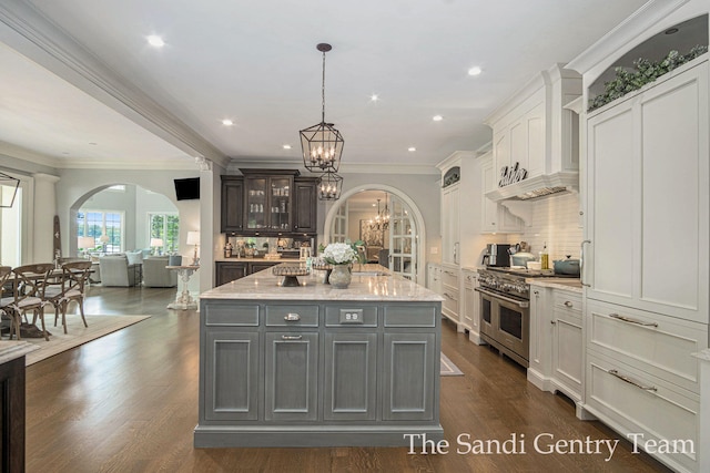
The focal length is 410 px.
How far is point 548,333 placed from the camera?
3.56 metres

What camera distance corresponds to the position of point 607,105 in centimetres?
276

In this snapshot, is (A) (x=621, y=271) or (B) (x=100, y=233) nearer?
(A) (x=621, y=271)

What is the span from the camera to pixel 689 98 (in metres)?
2.12

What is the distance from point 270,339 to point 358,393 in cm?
65

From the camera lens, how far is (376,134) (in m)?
5.64

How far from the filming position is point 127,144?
6.64 metres

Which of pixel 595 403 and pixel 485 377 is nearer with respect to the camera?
pixel 595 403

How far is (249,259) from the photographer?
23.5 ft

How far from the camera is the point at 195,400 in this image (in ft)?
10.6

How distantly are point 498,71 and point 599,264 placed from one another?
1823mm

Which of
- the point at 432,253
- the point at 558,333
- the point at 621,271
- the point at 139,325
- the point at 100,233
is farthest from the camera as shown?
the point at 100,233

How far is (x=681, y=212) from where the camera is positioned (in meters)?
2.16

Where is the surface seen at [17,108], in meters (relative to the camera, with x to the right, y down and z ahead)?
(-4.02, -1.53, 4.85)

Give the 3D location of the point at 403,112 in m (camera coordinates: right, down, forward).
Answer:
(0.55, -1.42, 4.64)

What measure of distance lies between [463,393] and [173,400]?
7.74ft

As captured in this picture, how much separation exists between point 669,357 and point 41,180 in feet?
31.3

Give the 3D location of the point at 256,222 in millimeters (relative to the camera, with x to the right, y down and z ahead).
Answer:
(-1804, -265, 7484)

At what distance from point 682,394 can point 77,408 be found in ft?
12.9

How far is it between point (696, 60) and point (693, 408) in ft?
5.81

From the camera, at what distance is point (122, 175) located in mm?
8055

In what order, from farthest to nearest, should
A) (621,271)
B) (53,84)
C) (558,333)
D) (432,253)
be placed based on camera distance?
(432,253), (53,84), (558,333), (621,271)
